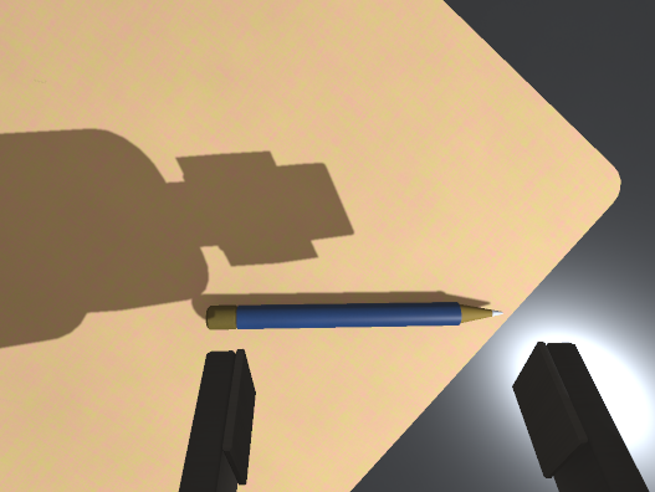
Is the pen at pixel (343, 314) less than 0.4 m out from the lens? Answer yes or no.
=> yes
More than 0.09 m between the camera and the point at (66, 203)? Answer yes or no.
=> yes
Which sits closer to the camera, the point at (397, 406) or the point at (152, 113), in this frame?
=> the point at (152, 113)
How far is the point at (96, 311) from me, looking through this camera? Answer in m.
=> approximately 0.177 m
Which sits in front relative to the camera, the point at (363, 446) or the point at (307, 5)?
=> the point at (307, 5)
